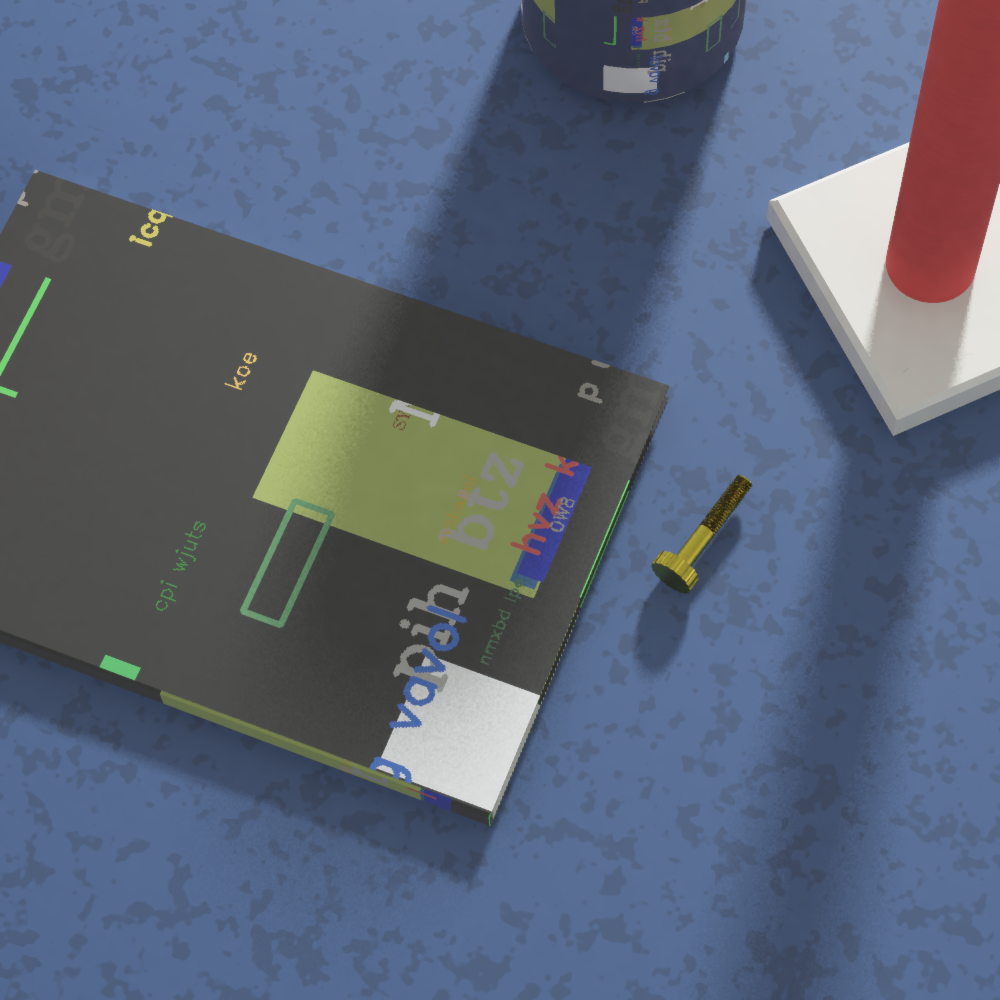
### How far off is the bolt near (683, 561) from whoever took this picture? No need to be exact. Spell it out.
Eight hundred twenty-one millimetres

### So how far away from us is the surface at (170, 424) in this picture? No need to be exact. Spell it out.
Eight hundred fifty millimetres

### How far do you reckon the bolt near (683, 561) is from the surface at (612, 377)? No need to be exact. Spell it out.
Sixty-eight millimetres

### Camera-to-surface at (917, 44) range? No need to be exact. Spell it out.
Nine hundred eleven millimetres

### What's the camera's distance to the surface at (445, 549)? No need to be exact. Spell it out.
Eight hundred thirty millimetres

